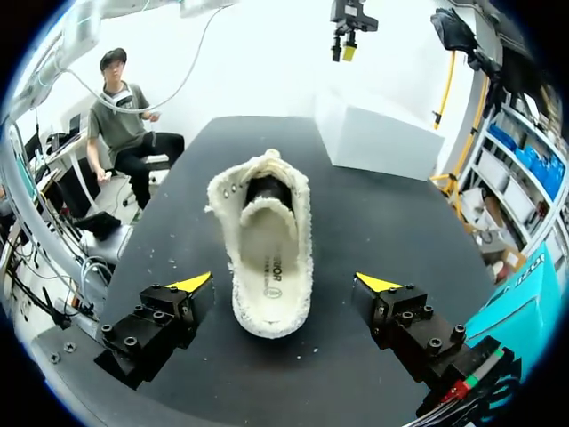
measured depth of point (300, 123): 61 cm
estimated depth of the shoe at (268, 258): 20 cm
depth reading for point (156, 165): 160 cm
